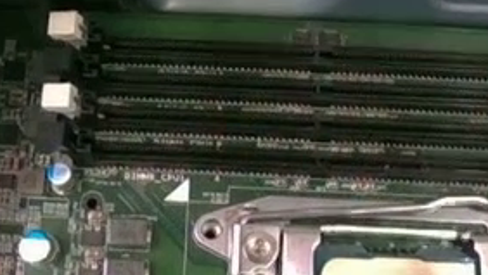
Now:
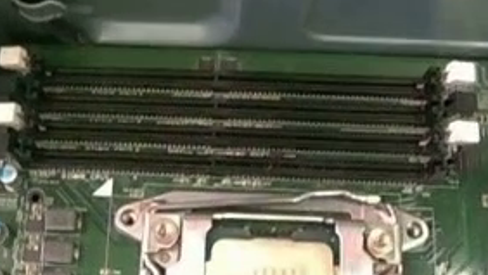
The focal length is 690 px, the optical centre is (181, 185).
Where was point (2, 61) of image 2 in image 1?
[52, 30]
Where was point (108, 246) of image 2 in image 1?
[185, 265]
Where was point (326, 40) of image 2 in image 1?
[452, 9]
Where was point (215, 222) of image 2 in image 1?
[323, 236]
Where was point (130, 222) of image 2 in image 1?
[213, 235]
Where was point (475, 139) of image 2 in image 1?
out of view
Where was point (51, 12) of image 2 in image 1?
out of view
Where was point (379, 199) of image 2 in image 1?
out of view
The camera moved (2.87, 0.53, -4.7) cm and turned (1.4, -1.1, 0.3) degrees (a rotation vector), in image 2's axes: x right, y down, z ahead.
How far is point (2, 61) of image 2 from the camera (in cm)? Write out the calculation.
In image 1: (52, 30)
Lens distortion: small
With the camera's turn undone = (52, 30) rotated by (-1.4, 1.1, -0.3) degrees = (66, 49)
Disparity in x = 66 − 2 = 64 px
Pixels from centre = 66 − 181 = -115 px
Depth = (focal length × move right − pixels from centre × move ahead) ÷ disparity = (690 × 2.87 − (-115) × (-4.7)) ÷ 64 = (1980.3 − 540.5) ÷ 64 = 1439.8 ÷ 64 = 22.5 cm
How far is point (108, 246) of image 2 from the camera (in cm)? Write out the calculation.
In image 1: (185, 265)
Lens distortion: small
With the camera's turn undone = (185, 265) rotated by (-1.4, 1.1, -0.3) degrees = (199, 282)
Disparity in x = 199 − 108 = 91 px
Pixels from centre = 199 − 181 = 18 px
Depth = (focal length × move right − pixels from centre × move ahead) ÷ disparity = (690 × 2.87 − 18 × (-4.7)) ÷ 91 = (1980.3 − (-84.6)) ÷ 91 = 2064.9 ÷ 91 = 22.7 cm
